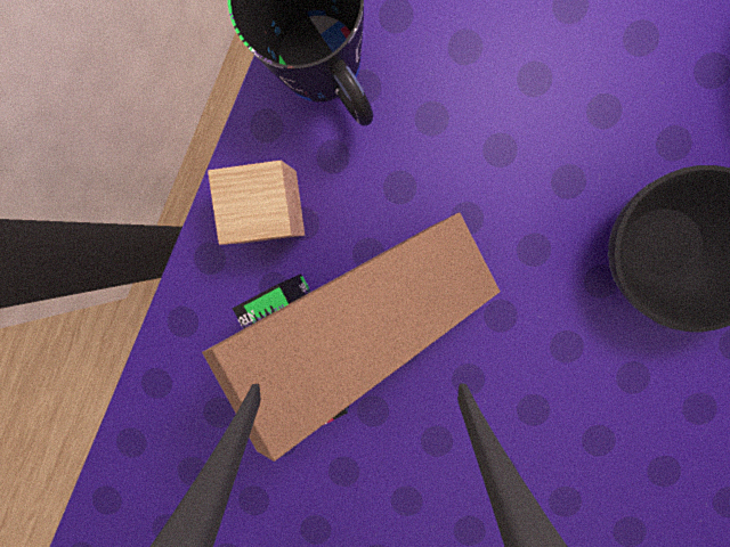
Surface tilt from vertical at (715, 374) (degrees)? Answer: 90 deg
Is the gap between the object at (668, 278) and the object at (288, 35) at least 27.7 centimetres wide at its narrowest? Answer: no
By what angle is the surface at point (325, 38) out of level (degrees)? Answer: 0 deg
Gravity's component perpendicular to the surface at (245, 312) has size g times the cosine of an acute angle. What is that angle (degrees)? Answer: 0 deg
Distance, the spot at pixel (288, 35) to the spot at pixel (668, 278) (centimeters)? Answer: 31.8 centimetres
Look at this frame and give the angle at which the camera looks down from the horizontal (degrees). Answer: 84 deg
